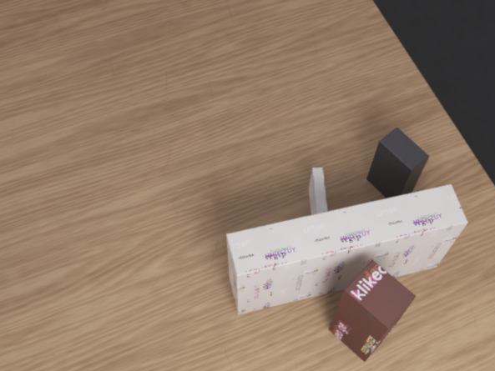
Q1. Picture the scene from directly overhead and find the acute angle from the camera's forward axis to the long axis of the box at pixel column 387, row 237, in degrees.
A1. 76°.

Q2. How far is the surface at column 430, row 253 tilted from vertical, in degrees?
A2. 0°.

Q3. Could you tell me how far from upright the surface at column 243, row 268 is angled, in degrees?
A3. 90°.

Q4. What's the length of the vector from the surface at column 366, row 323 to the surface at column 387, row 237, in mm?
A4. 78 millimeters.

